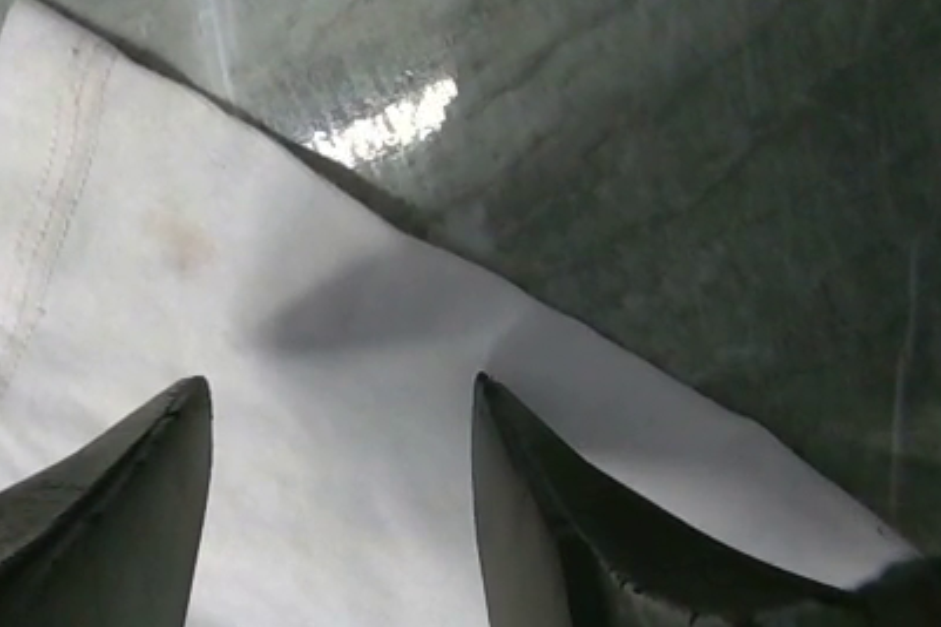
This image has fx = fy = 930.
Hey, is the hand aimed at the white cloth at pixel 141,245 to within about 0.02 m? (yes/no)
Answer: No
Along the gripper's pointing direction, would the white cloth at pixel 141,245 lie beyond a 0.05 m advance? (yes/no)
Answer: No
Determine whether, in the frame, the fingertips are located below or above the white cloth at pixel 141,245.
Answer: Below
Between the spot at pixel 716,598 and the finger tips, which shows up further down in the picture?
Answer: The spot at pixel 716,598
